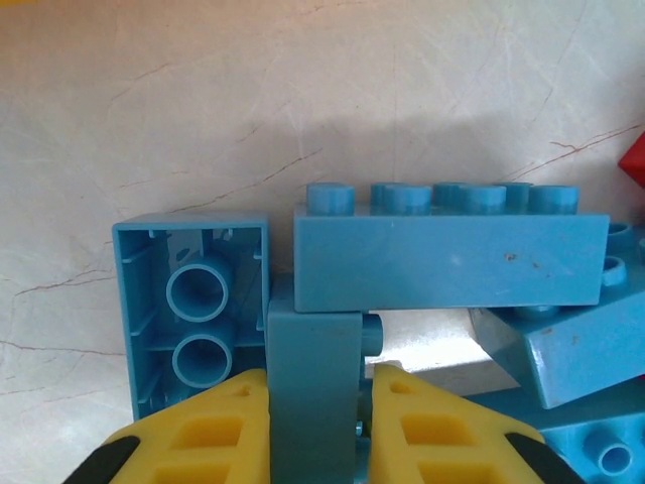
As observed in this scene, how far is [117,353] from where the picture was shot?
110mm

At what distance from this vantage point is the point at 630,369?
8.5 cm

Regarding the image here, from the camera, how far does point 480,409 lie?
2.76 inches

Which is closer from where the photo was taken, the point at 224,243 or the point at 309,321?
the point at 309,321

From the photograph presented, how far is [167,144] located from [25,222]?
0.140 ft

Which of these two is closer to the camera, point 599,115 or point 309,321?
point 309,321

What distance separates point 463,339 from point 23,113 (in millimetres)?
132

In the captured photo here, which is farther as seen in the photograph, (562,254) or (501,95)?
(501,95)

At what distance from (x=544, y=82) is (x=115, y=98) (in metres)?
0.11

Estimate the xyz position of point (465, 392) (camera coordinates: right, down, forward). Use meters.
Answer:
(0.045, 0.045, 0.119)

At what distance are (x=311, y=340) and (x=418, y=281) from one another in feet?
0.08

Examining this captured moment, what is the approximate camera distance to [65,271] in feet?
0.34

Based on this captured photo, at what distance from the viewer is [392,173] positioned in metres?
0.10

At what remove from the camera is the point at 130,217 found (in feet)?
0.34

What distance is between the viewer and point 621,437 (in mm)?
102

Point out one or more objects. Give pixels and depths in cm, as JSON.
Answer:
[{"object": "upturned brick", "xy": [192, 312], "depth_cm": 9.0}, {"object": "long brick", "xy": [449, 263], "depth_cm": 7.7}, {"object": "blue brick", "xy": [313, 352], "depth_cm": 7.9}]

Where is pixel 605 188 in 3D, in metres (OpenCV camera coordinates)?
(0.081, -0.015, 0.109)

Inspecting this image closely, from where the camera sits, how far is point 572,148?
0.351 feet
